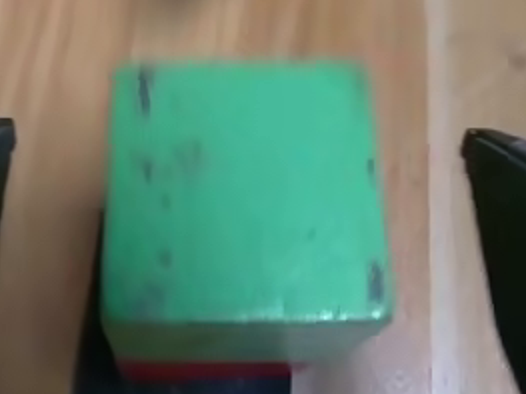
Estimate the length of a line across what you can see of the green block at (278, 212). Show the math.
Physical size ≈ 4.1 cm
Edge pixels: (104, 212), (382, 212)
Size in pixels = 382 − 104 = 278 px
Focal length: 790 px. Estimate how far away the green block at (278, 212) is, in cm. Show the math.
Depth = focal length × physical size / size in pixels = 790 × 4.1 / 278 = 11.7 cm
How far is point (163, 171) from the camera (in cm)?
12.0
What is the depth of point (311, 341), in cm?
12.5
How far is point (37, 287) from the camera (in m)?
0.19
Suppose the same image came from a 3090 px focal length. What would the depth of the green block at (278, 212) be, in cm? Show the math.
Depth = focal length × physical size / size in pixels = 3090 × 4.1 / 278 = 45.6 cm
